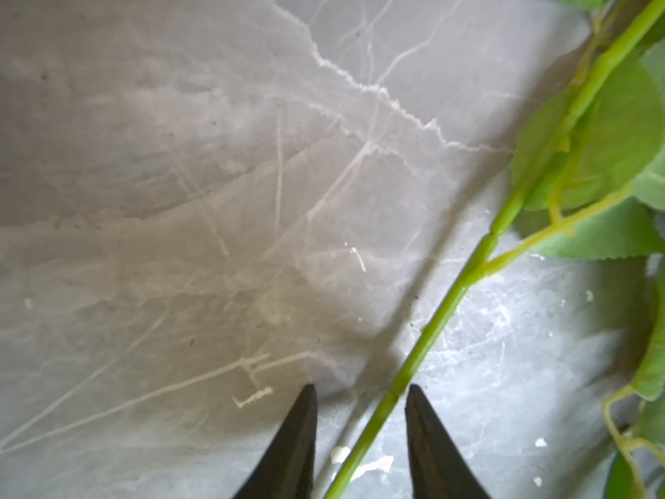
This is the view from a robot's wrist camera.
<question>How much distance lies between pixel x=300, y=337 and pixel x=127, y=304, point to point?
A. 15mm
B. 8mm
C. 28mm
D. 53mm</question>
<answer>D</answer>
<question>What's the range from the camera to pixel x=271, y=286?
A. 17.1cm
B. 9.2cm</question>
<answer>B</answer>
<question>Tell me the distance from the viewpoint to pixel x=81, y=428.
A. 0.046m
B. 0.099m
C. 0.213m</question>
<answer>B</answer>
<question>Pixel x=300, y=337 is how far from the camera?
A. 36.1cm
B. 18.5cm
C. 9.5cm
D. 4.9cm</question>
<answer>C</answer>
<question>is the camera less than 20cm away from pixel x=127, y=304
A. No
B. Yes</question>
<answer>B</answer>
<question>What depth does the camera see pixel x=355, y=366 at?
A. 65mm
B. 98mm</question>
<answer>B</answer>
